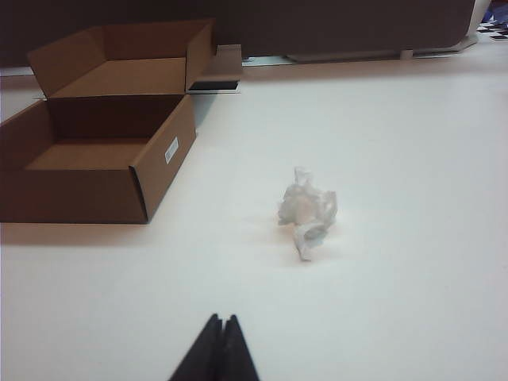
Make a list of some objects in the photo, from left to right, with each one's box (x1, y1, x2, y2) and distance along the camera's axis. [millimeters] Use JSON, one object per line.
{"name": "brown cardboard box", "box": [0, 20, 215, 223], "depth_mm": 489}
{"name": "crumpled white tissue", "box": [279, 167, 337, 260], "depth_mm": 335}

